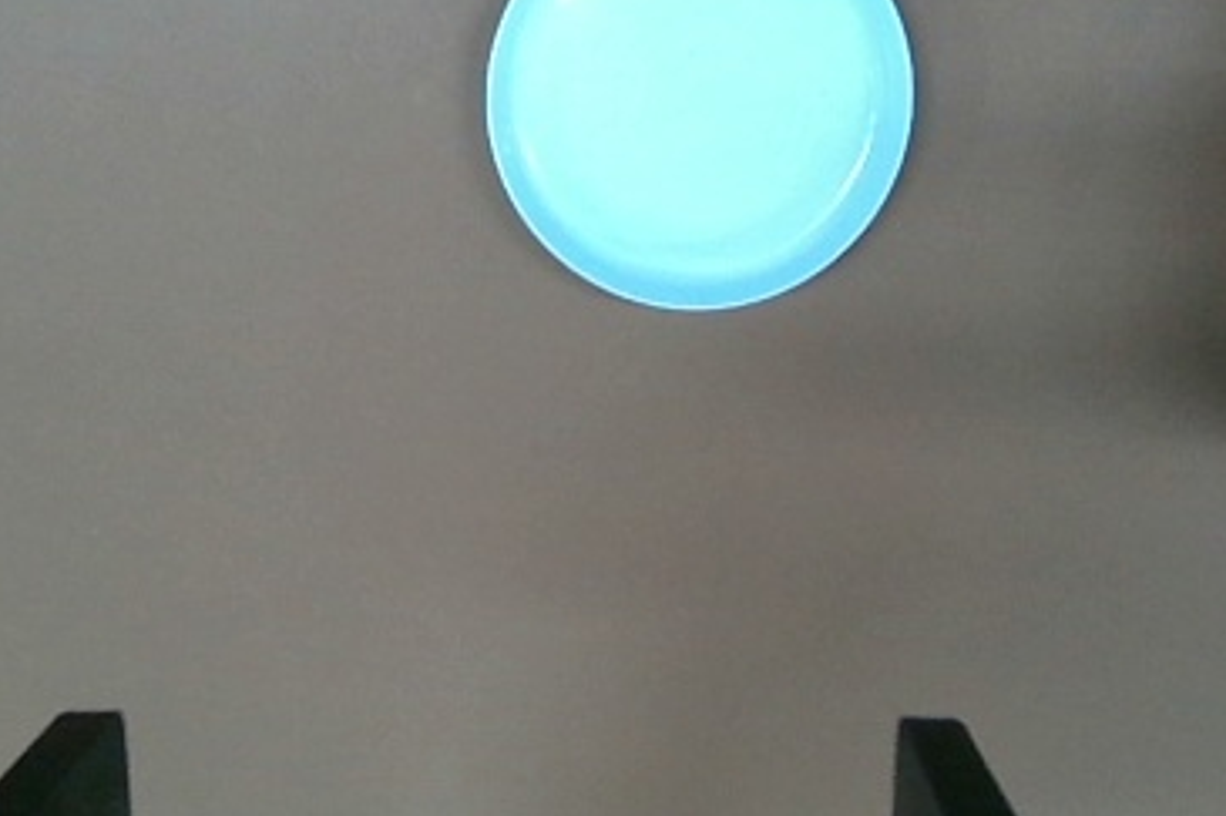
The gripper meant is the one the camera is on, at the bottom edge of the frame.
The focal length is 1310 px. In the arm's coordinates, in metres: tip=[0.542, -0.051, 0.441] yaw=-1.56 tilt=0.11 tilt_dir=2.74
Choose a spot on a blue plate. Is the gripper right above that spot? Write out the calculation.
Blue plate: pixel (696, 92)
Spot straight below the gripper: (612, 254)
Error right in the image ≈ 0.040 m
Error up in the image ≈ 0.072 m
Image right, in the arm's axes = (cos(yaw), sin(yaw)) = (cos(-1.56), sin(-1.56)) = (0.011, -1.000)
Image up, in the arm's axes = (-sin(yaw), cos(yaw)) = (1.000, 0.011)
Move = error right · image right + error up · image up = 0.040 · (0.011, -1.000) + 0.072 · (1.000, 0.011) = (0.072, -0.039) m
Goal = tip + move = (0.542, -0.051) + (0.072, -0.039) = (0.614, -0.090) m
Distance to move = √(0.072² + (-0.039)²) = 0.082 m
Lined up (within 0.02 m)? 0.082 ≥ 0.02, so no
